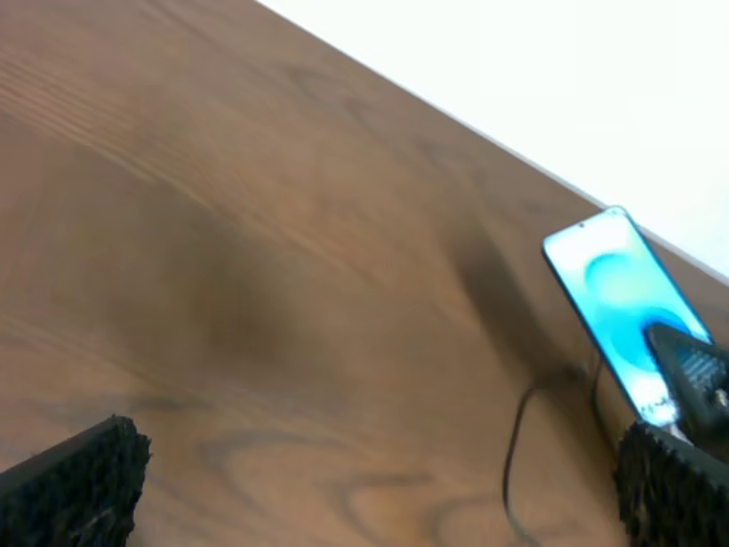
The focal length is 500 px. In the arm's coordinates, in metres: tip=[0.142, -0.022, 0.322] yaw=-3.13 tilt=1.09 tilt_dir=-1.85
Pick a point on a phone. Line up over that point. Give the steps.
Phone: pixel (623, 294)
Where the gripper would land: (154, 539)
Offset right in the picture ≈ 0.261 m
Offset up in the picture ≈ 0.161 m
Picture right, in the arm's axes = (cos(yaw), sin(yaw)) = (cos(-3.13), sin(-3.13)) = (-1.000, -0.012)
Picture up, in the arm's axes = (-sin(yaw), cos(yaw)) = (0.012, -1.000)
Move = offset right × picture right + offset up × picture up = 0.261 × (-1.000, -0.012) + 0.161 × (0.012, -1.000) = (-0.259, -0.164) m
New position = tip + move = (0.142, -0.022) + (-0.259, -0.164) = (-0.117, -0.186) m
Length of the move = √((-0.259)² + (-0.164)²) = 0.307 m
Lined up before moving (within 0.02 m)? 0.307 ≥ 0.02, so no
